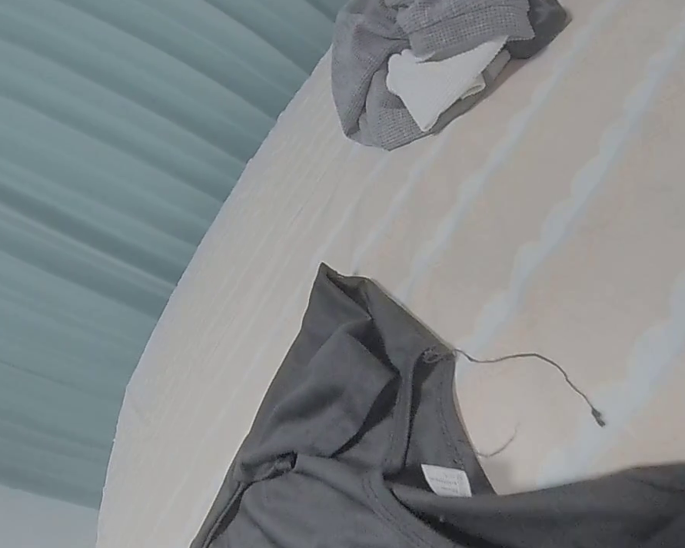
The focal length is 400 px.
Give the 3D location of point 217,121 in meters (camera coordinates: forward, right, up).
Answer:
(1.439, -0.452, 0.563)

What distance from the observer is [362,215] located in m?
0.358

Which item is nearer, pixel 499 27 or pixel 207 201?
pixel 499 27

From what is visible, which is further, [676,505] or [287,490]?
[287,490]

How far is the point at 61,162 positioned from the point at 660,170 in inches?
67.10

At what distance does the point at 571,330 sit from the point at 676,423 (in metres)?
0.058

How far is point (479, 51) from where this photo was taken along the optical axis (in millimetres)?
271

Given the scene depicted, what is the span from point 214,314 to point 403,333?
0.494m

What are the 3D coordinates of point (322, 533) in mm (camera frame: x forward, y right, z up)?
(194, -14, -144)

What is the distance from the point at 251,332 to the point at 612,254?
0.377 metres

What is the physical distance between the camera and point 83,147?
133.8 cm

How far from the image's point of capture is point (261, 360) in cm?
38.8

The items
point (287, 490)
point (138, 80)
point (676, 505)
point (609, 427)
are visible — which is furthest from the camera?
point (138, 80)

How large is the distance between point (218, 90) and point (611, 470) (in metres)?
1.572

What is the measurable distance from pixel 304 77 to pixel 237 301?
3.834ft

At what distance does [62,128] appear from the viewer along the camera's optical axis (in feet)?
4.227

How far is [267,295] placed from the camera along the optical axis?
1.520 feet

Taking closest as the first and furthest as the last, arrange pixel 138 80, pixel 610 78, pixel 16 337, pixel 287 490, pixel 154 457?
pixel 610 78
pixel 287 490
pixel 154 457
pixel 138 80
pixel 16 337

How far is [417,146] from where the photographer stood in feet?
1.126

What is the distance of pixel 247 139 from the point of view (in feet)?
4.889

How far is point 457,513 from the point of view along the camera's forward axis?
0.123 meters

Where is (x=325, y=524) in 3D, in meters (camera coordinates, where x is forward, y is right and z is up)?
(0.195, -0.012, -0.139)

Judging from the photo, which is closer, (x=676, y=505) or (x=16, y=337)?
(x=676, y=505)
